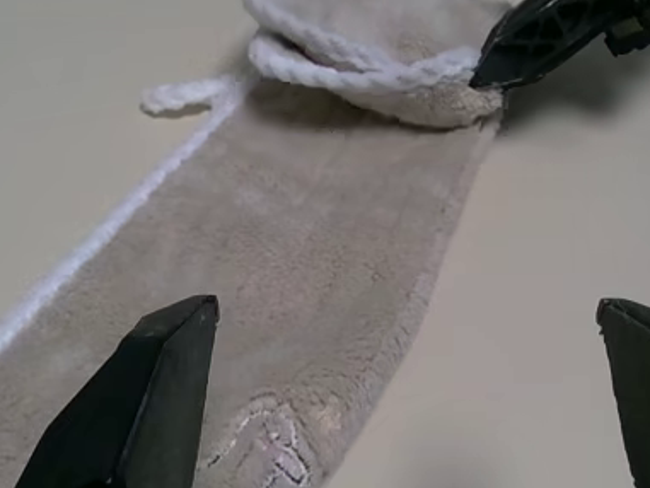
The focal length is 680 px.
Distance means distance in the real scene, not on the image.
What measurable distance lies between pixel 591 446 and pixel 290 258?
11.3cm

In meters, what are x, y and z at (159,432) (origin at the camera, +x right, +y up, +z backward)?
(-0.021, -0.025, -0.088)

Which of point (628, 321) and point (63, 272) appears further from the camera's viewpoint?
point (63, 272)

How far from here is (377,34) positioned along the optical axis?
300 millimetres

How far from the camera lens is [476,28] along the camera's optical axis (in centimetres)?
30.1

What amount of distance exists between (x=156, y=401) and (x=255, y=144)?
209mm

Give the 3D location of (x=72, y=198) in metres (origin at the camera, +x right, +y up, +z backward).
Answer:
(-0.100, 0.018, -0.271)

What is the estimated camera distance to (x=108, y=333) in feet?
0.716

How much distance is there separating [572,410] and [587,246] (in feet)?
0.246

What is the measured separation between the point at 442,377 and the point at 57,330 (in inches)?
4.94

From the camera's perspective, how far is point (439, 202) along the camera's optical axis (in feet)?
0.867

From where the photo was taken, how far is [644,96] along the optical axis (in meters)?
0.328

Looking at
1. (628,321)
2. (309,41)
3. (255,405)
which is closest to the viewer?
(628,321)

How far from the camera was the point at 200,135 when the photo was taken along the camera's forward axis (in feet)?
0.970

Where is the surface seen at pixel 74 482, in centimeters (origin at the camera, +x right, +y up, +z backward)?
(-2.7, -2.5, -7.2)

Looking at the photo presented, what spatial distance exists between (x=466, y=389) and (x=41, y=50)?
28.8cm

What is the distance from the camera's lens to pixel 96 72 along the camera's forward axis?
34.4cm

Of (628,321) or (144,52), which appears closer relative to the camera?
(628,321)

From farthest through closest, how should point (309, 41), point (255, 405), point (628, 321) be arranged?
point (309, 41) → point (255, 405) → point (628, 321)

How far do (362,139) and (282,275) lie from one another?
85 mm

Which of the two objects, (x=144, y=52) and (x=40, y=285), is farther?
(x=144, y=52)

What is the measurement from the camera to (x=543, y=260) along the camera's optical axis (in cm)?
24.6

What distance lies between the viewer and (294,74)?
0.278 meters
